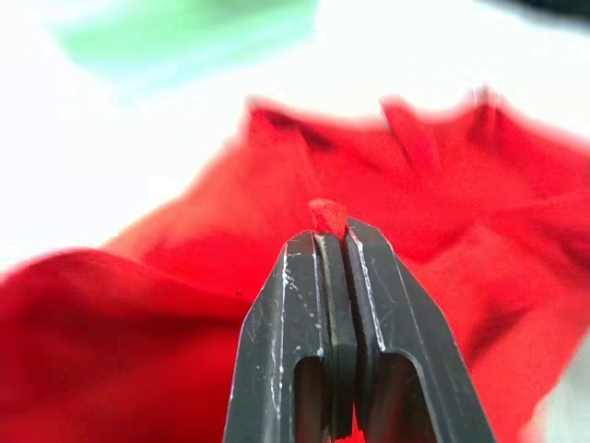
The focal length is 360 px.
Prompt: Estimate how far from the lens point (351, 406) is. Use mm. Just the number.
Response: 62

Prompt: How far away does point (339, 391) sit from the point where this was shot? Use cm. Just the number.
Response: 6.1

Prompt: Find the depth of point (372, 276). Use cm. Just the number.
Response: 6.6

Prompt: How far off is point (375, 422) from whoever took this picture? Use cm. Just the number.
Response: 6.0

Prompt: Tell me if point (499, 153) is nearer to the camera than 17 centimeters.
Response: nope

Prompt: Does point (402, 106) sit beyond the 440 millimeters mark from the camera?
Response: nope

